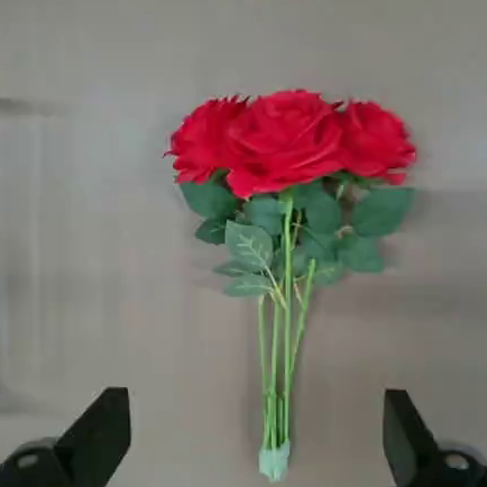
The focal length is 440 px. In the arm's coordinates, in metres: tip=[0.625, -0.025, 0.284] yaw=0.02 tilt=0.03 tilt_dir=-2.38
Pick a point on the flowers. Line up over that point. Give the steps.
Flowers: pixel (286, 141)
Where the gripper would land: (284, 267)
Offset right in the picture ≈ 0.005 m
Offset up in the picture ≈ 0.109 m
Picture right, in the arm's axes = (cos(yaw), sin(yaw)) = (cos(0.02), sin(0.02)) = (1.000, 0.020)
Picture up, in the arm's axes = (-sin(yaw), cos(yaw)) = (-0.020, 1.000)
Move = offset right · picture right + offset up · picture up = 0.005 · (1.000, 0.020) + 0.109 · (-0.020, 1.000) = (0.003, 0.109) m
Goal = tip + move = (0.625, -0.025) + (0.003, 0.109) = (0.628, 0.084) m
Length of the move = √(0.003² + 0.109²) = 0.109 m
Lined up before the move (within 0.02 m)? 0.109 ≥ 0.02, so no
